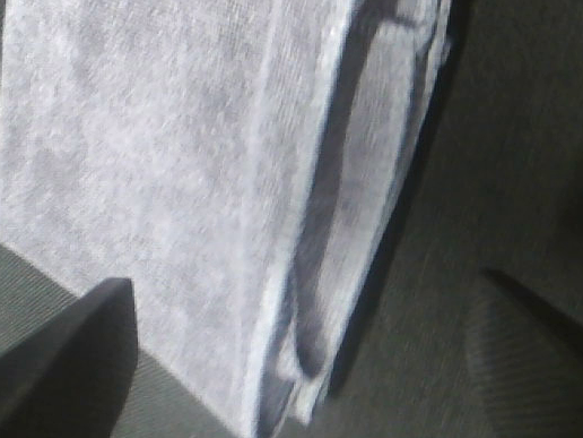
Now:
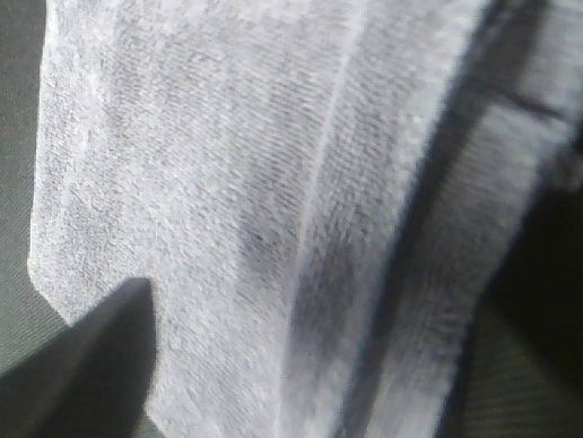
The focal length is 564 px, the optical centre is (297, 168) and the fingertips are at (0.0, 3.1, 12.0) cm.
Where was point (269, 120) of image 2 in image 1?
[217, 55]
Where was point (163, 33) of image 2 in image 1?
out of view
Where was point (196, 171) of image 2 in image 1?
[157, 105]
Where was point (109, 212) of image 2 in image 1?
[76, 154]
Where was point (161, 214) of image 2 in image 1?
[125, 147]
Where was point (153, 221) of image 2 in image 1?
[118, 154]
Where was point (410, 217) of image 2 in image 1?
[334, 102]
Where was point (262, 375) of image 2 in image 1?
[219, 260]
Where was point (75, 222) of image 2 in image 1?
[41, 170]
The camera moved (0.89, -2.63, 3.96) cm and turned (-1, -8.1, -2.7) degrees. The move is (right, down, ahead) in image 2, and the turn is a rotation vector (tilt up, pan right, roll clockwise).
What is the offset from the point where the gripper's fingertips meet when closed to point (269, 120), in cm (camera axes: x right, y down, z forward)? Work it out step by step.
In image 1: (217, 55)
Lens distortion: small
Without the rotation = (217, 55) rotated by (1, 8.1, 2.7) degrees = (303, 44)
Disparity in y = 44 − 120 = -76 px
Pixels from centre = 44 − 168 = -124 px
Depth = (focal length × move down − pixels from centre × move ahead) ÷ disparity = (564 × (-2.63) − (-124) × 3.96) ÷ (-76) = (-1483.32 − (-491.04)) ÷ (-76) = -992.28 ÷ (-76) = 13.1 cm
Right of the camera = (x − centre x) × depth ÷ focal length = (269 − 297) × 13.1 ÷ 564 = -0.7 cm
Down from the camera = (y − centre y) × depth ÷ focal length = (120 − 168) × 13.1 ÷ 564 = -1.1 cm
Offset = (right, down, depth) − fingertips = (-0.7, -1.1, 13.1) − (0.0, 3.1, 12.0) = (-0.7, -4.2, 1.1) cm
Is that point where the fingertips would close? no
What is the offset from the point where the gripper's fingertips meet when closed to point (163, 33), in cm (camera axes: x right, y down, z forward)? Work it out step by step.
In image 1: out of view, so can't triangulate
Depth ≈ 15.0 cm
Right of the camera = (x − centre x) × depth ÷ focal length = (163 − 297) × 15.0 ÷ 564 = -3.6 cm
Down from the camera = (y − centre y) × depth ÷ focal length = (33 − 168) × 15.0 ÷ 564 = -3.6 cm
Offset = (right, down, depth) − fingertips = (-3.6, -3.6, 15.0) − (0.0, 3.1, 12.0) = (-3.6, -6.7, 3.0) cm
Is that point where the fingertips would close? no
